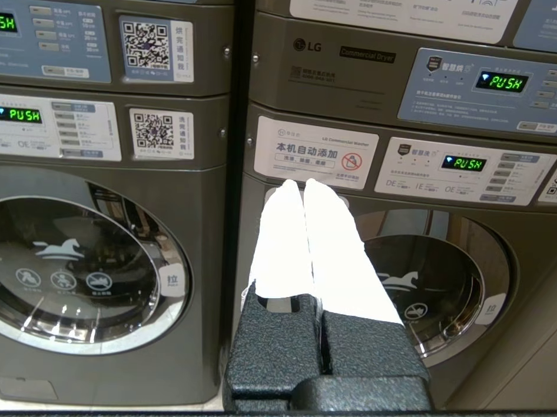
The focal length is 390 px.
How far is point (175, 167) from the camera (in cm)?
66.8
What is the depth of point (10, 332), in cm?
90.5
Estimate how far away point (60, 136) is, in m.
0.615
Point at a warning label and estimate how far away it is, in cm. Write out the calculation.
Position in the image: (304, 152)
Endpoints: (256, 145), (371, 163)
Size in the image = sqrt((371 - 256)**2 + (163 - 145)**2) = 116 px
Real size ~ 18.9 cm
Distance = focal length * real size / size in the image = 390 * 18.9 / 116 = 63.5 cm
